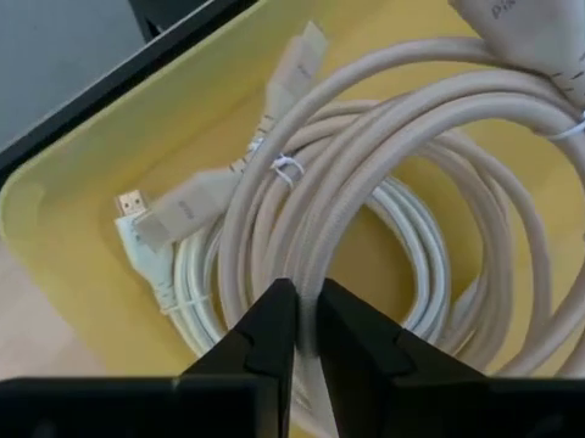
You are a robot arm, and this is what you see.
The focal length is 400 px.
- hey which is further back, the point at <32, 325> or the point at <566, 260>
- the point at <566, 260>
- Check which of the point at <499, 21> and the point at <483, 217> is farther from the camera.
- the point at <483, 217>
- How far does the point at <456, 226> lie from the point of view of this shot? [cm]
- approximately 20.7 centimetres
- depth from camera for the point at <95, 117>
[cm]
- approximately 12.6 centimetres
